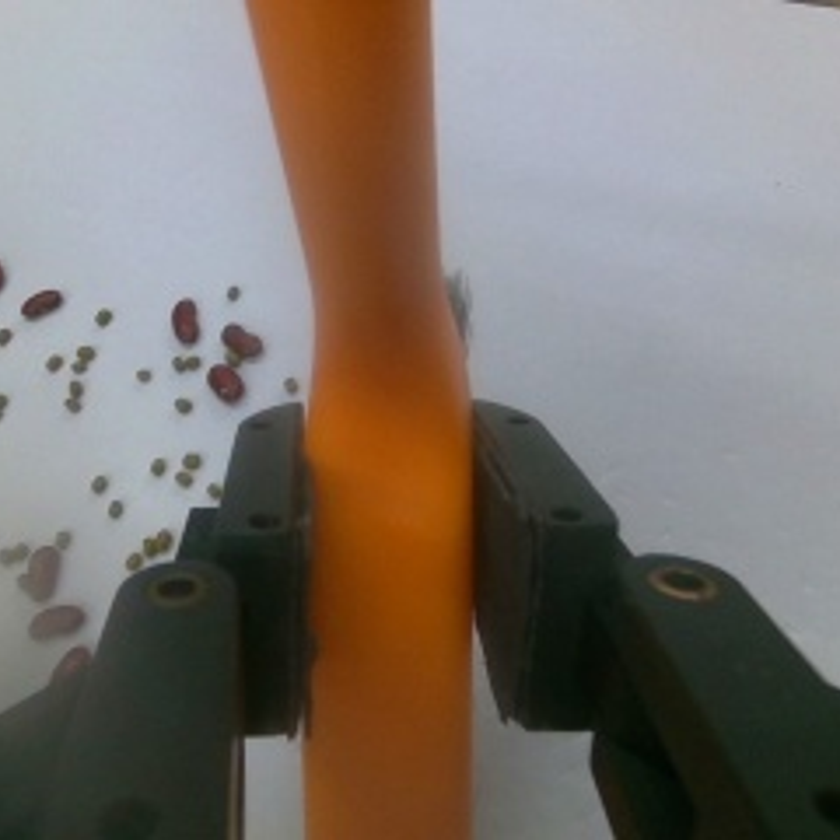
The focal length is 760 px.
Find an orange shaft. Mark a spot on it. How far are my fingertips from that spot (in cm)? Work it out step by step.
Where the fingertips would meet: pixel (373, 462), depth ≈ 11.2 cm
Orange shaft: pixel (372, 274), depth ≈ 8.9 cm
Forward = object depth − fingertip depth = 8.9 − 11.2 = -2.3 cm
Right of the fingertips ≈ -0.2 cm
Down from the fingertips ≈ -2.3 cm
Distance = √(forward² + right² + down²) = √((-2.3)² + (-0.2)² + (-2.3)²) = 3.3 cm
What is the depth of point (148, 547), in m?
0.218
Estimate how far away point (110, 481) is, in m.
0.232
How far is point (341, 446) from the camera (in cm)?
9.2
